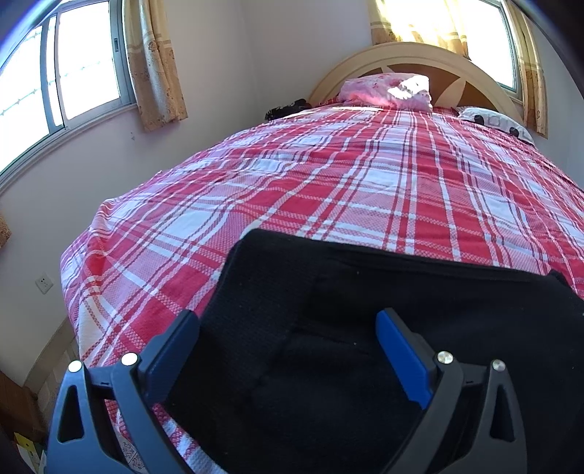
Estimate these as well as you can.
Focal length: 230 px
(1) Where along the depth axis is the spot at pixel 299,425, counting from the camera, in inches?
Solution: 2.7 inches
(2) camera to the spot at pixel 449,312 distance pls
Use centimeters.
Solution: 9.3 centimeters
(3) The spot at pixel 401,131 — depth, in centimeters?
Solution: 41.1 centimeters
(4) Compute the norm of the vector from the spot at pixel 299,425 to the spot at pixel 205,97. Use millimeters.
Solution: 1744 millimeters
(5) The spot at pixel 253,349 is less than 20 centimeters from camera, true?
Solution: yep
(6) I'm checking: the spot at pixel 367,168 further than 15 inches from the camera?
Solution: nope
